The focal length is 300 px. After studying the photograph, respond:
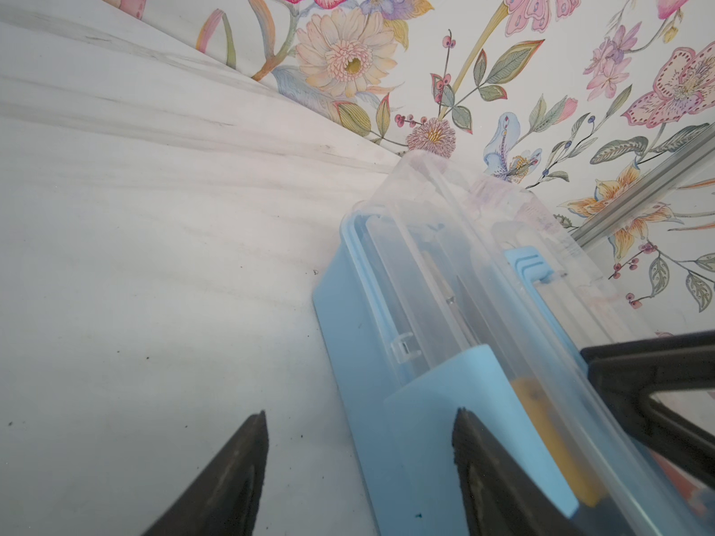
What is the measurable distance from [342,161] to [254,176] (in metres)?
0.138

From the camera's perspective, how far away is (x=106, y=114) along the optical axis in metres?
0.235

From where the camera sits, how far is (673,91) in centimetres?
49.5

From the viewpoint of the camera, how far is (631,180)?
2.040 ft

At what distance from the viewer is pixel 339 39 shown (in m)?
0.407

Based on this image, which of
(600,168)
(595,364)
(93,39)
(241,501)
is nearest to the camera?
(241,501)

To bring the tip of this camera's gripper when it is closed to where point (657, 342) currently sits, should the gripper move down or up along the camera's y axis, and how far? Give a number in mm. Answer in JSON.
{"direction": "up", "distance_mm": 23}

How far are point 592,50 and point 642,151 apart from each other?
0.261 meters

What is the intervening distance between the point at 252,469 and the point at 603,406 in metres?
0.114

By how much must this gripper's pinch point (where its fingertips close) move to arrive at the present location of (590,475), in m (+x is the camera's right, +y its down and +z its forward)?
(0.078, 0.016, 0.006)

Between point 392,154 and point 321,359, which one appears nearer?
point 321,359

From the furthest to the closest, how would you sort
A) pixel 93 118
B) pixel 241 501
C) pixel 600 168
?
pixel 600 168 → pixel 93 118 → pixel 241 501

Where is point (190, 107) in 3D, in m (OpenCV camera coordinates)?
(-0.163, -0.147, 0.293)

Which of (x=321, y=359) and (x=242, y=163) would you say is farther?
(x=242, y=163)

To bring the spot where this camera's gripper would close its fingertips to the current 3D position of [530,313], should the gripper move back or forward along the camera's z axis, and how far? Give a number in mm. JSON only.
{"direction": "forward", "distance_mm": 24}

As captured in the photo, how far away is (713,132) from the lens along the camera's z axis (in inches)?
21.35

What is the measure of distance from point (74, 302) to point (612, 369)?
234 millimetres

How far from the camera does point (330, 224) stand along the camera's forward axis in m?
0.293

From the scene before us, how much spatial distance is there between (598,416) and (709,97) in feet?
2.445

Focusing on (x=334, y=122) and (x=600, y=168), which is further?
(x=600, y=168)

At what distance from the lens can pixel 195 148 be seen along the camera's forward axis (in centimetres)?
26.2

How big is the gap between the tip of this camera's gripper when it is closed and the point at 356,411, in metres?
0.090

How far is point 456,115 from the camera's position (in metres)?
0.493

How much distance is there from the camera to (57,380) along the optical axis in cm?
13.5

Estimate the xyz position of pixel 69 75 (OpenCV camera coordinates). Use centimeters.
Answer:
(-23.0, -14.4, 24.1)

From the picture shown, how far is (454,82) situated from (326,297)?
416 mm

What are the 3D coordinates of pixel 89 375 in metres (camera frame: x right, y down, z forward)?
(-0.122, 0.046, 0.141)
